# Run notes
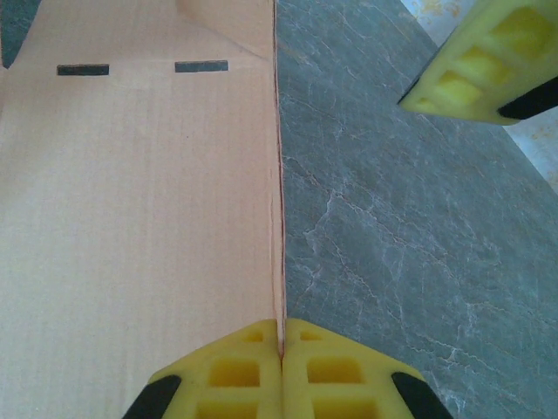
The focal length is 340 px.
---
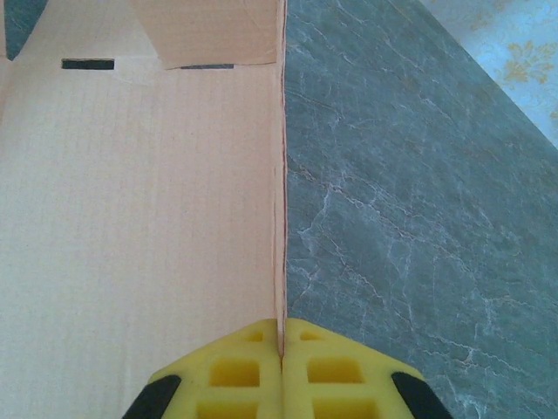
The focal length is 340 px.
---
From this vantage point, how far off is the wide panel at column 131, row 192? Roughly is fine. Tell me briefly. It's 15 centimeters away.
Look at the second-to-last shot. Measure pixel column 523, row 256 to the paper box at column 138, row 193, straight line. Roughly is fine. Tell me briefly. ~37 centimeters
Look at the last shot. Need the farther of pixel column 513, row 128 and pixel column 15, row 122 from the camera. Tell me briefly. Looks like pixel column 513, row 128.
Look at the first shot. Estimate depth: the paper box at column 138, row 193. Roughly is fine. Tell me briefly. Estimated at 13 centimeters.
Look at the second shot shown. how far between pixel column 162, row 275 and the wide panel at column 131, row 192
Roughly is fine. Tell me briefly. It comes to 4 centimeters.
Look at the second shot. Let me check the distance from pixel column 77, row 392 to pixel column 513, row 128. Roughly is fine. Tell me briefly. About 45 centimeters, straight-line.
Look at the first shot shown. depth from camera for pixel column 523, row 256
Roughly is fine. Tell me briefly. Depth: 35 centimeters.
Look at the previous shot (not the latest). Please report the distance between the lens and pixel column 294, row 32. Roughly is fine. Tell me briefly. Close to 27 centimeters.
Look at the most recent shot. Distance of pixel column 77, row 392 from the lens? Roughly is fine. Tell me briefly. Roughly 12 centimeters from the viewpoint.
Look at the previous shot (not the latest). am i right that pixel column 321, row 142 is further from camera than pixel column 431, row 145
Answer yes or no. No
